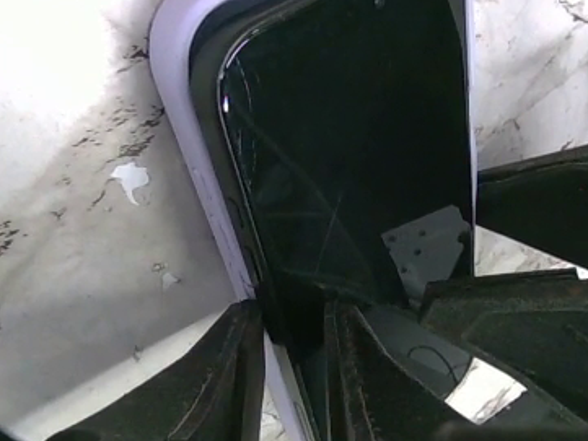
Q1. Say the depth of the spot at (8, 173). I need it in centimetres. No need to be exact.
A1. ~11cm

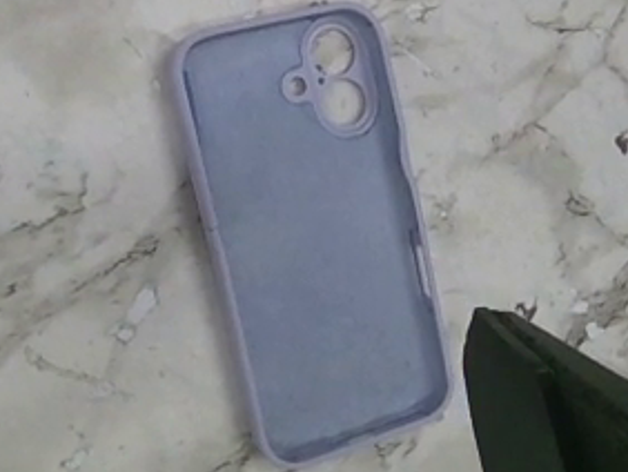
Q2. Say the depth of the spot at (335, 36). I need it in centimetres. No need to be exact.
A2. ~30cm

